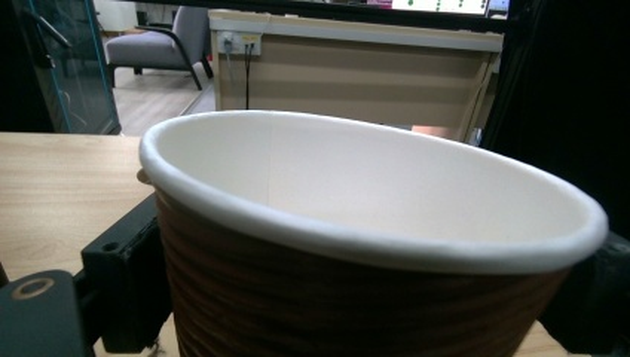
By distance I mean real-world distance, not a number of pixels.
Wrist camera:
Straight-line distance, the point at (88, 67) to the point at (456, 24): 165 cm.
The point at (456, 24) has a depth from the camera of 100 cm.
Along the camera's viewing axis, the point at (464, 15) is 99 cm out.
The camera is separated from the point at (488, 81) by 142 cm.
